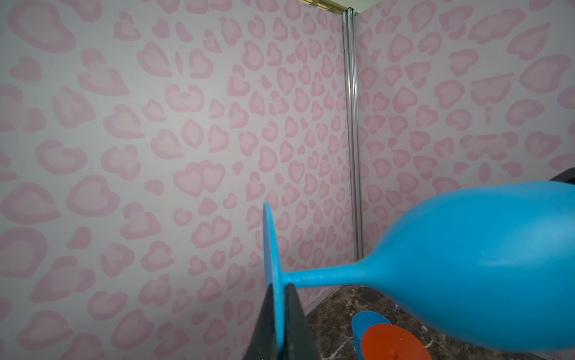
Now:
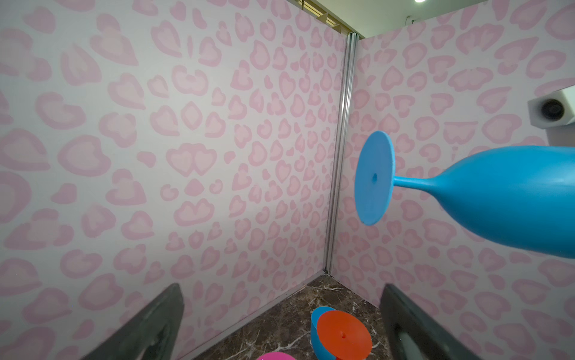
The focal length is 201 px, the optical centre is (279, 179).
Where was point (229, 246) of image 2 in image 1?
[253, 259]
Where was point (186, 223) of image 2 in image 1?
[205, 244]
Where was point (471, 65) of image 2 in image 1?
[494, 9]
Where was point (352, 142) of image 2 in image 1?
[365, 126]
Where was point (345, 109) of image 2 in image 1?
[352, 92]
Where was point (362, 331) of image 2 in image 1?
[418, 348]
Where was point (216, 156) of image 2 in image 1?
[224, 169]
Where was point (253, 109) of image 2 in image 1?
[255, 113]
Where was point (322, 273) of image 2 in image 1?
hidden
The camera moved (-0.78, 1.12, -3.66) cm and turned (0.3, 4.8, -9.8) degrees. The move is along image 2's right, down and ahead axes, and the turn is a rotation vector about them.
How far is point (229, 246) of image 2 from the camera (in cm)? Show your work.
In image 1: (253, 259)
Lens distortion: small
With the camera's turn undone = (253, 259) rotated by (-0.3, -4.8, 9.8) degrees = (222, 254)
Disparity in y = 254 − 246 = 8 px, too small to triangulate
Depth ≈ 60.8 cm
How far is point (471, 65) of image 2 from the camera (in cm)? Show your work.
In image 1: (494, 9)
Lens distortion: small, but non-square pixels can throw off triangulation
Depth ≈ 56.9 cm
